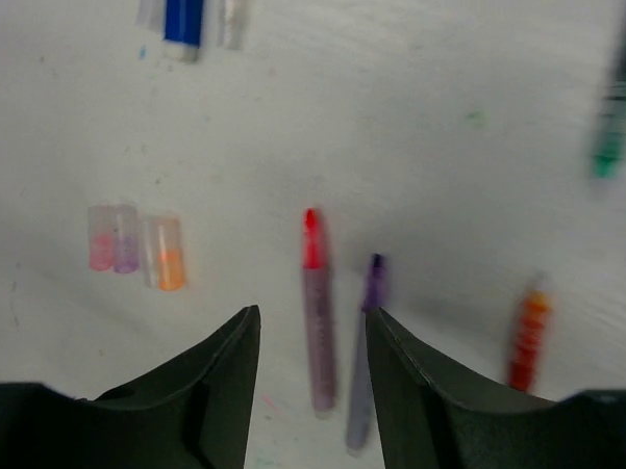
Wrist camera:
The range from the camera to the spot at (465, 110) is 6 in.
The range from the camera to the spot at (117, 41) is 8 in.
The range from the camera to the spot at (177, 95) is 8 in.
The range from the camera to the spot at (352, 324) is 7 in.
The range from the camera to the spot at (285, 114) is 7 in.
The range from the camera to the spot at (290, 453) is 9 in.
